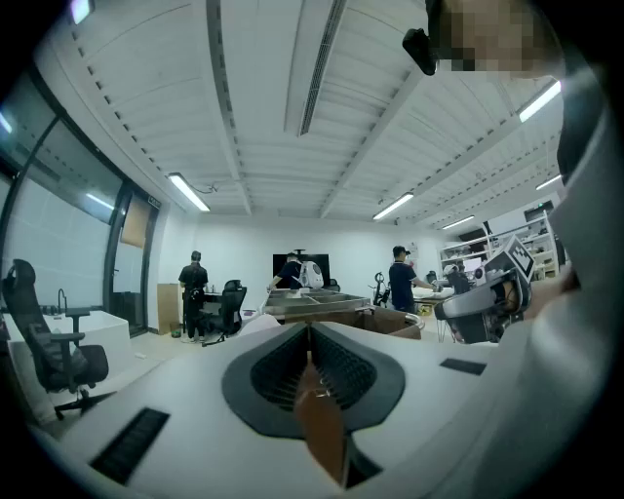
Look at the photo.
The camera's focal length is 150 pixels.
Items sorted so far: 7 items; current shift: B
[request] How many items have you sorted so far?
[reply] 7 items
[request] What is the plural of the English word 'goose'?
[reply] The plural of 'goose' is 'geese'.
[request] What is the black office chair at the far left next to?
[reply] The black office chair is next to a white counter.
[request] Compute the depth of the spot at (383, 303) in camera coordinates. Use feet.
[reply] around 7.8 ft
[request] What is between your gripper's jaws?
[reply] A brown, elongated object
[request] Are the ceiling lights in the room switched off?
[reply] No, they are on
[request] Check whether the distance from the camera to the spot at pixel (331, 315) is below 0.8 ft. Yes or no?
[reply] no
[request] Does the spot at (378, 263) fall at a range of less than 9 ft from the camera? Yes or no?
[reply] no
